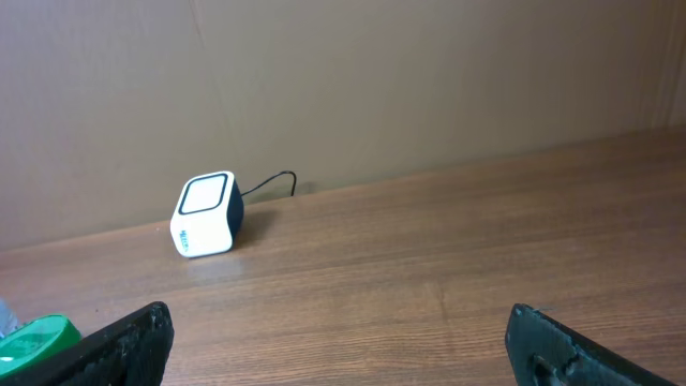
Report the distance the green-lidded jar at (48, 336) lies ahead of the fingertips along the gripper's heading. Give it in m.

about 0.140m

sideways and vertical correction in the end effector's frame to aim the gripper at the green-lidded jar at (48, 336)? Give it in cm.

24.6cm to the left, then 16.0cm down

